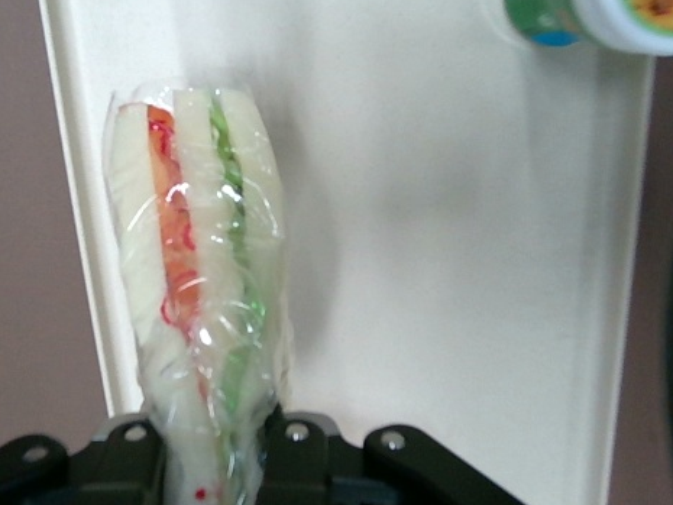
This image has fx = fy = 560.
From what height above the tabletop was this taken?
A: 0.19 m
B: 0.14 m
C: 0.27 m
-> C
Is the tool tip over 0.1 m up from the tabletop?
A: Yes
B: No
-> A
